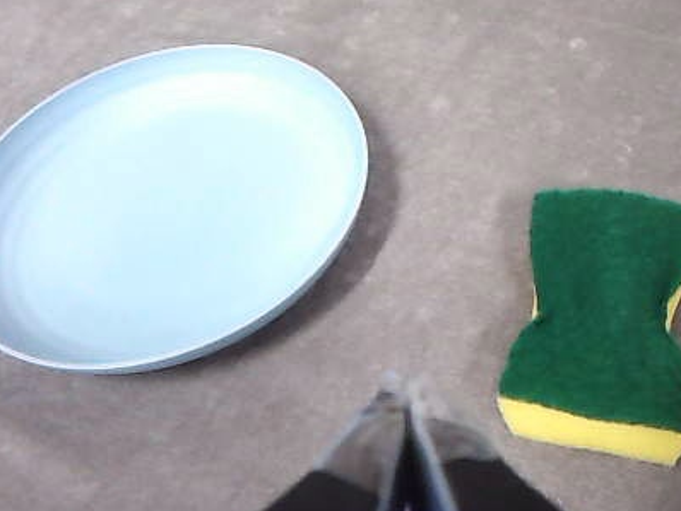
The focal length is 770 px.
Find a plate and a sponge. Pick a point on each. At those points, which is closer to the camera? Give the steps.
Plate: at (158, 211), depth ~ 38.3 cm
Sponge: at (594, 378), depth ~ 27.0 cm
Compare the depths: 27.0 < 38.3
Closer: sponge
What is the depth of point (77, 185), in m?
0.400
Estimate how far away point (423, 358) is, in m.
0.321
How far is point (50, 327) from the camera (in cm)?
34.6
